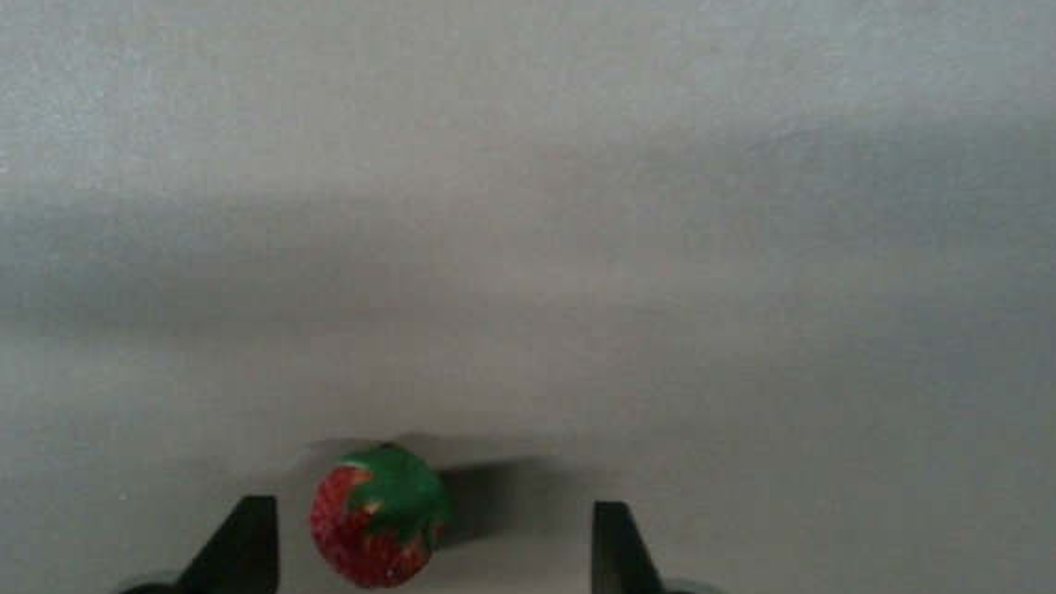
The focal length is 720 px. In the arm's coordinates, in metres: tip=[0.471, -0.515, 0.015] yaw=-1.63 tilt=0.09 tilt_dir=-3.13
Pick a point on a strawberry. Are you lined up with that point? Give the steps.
Strawberry: at (381, 513)
Spot straight below the gripper: (434, 556)
Offset right in the image ≈ -0.012 m
Offset up in the image ≈ 0.013 m
Image right, in the arm's axes = (cos(yaw), sin(yaw)) = (cos(-1.63), sin(-1.63)) = (-0.059, -0.998)
Image up, in the arm's axes = (-sin(yaw), cos(yaw)) = (0.998, -0.059)
Move = offset right × image right + offset up × image up = -0.012 × (-0.059, -0.998) + 0.013 × (0.998, -0.059) = (0.014, 0.011) m
Goal = tip + move = (0.471, -0.515) + (0.014, 0.011) = (0.485, -0.504) m
Length of the move = √(0.014² + 0.011²) = 0.018 m
Lined up (within 0.02 m)? 0.018 < 0.02, so yes
